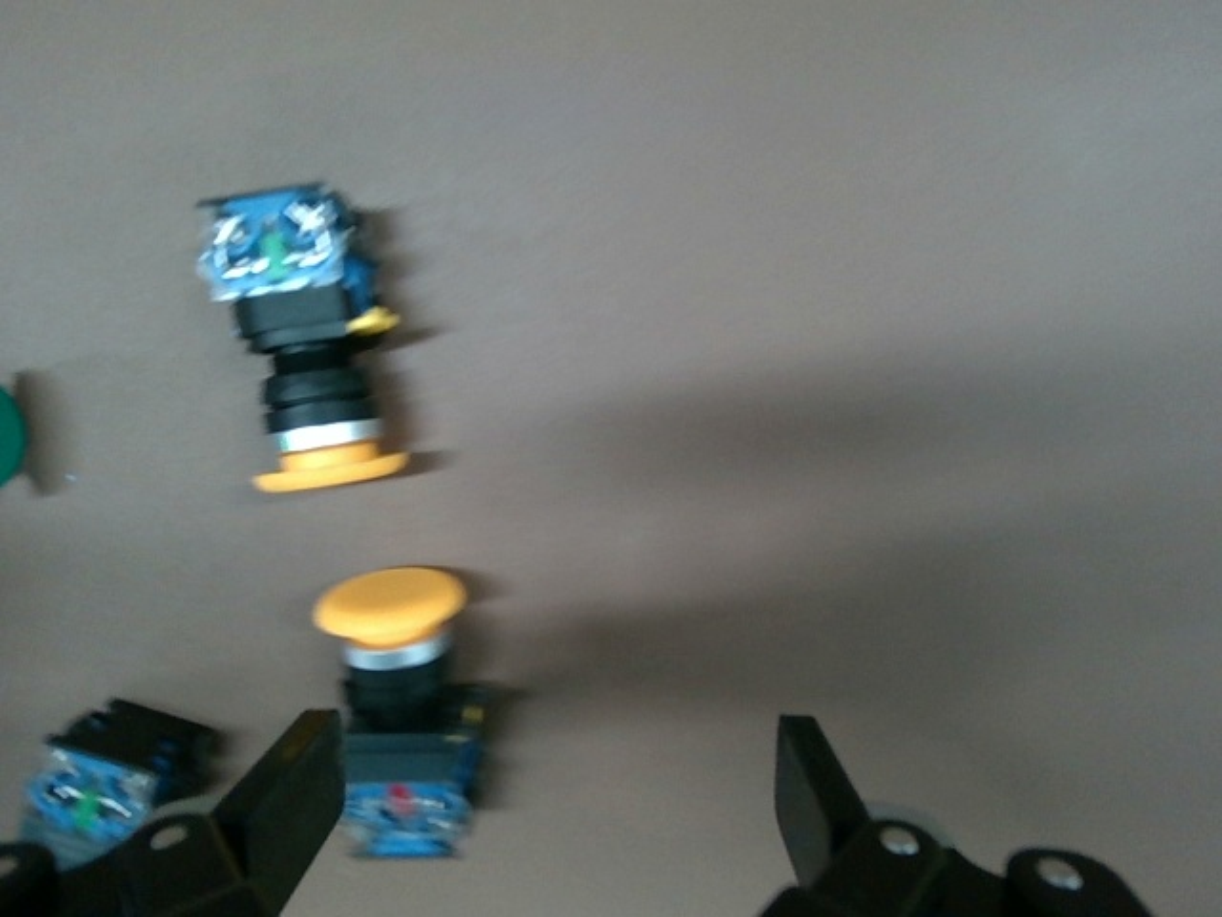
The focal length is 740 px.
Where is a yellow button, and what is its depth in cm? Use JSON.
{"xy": [384, 610], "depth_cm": 20.2}
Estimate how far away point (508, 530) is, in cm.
21.9
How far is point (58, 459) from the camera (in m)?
0.220
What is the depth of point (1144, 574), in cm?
21.5
